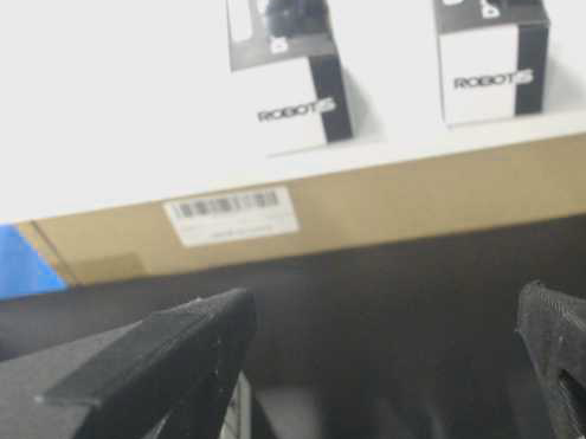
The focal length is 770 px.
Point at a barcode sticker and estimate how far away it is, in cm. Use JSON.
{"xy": [231, 217], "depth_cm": 43.1}
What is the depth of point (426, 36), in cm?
40.8
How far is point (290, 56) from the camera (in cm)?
32.6
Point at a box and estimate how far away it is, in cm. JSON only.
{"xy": [238, 438], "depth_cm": 37.9}
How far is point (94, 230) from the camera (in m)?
0.429
